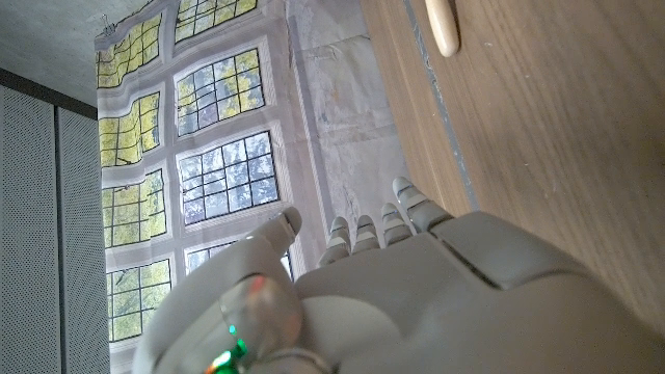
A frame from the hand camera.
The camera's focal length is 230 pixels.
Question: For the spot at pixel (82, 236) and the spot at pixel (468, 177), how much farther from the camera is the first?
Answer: 88.0 centimeters.

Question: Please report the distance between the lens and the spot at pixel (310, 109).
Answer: 56.0 centimeters.

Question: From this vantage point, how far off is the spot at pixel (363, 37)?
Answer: 57.6 centimeters.

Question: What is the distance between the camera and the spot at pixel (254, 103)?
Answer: 58.8 centimeters.

